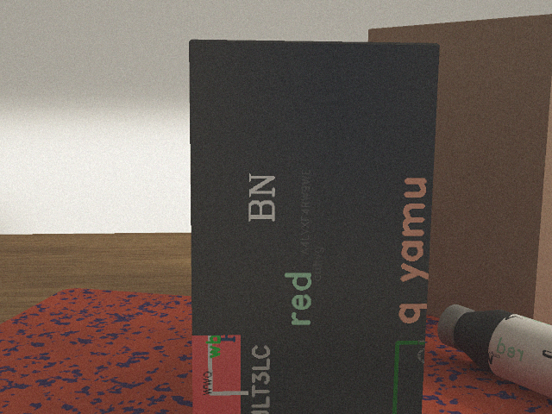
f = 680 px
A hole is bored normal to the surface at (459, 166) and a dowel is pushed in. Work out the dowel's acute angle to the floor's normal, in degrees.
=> about 90 degrees
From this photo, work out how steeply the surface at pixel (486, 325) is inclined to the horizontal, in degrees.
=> about 46 degrees
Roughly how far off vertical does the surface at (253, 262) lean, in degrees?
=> about 0 degrees
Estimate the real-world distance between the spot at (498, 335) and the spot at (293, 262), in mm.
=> about 245 millimeters
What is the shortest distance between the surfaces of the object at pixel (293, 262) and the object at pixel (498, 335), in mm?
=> about 73 millimeters
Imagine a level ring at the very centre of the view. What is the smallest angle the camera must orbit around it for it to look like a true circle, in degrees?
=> about 80 degrees
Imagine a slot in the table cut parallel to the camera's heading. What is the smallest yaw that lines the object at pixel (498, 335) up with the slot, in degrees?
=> about 35 degrees
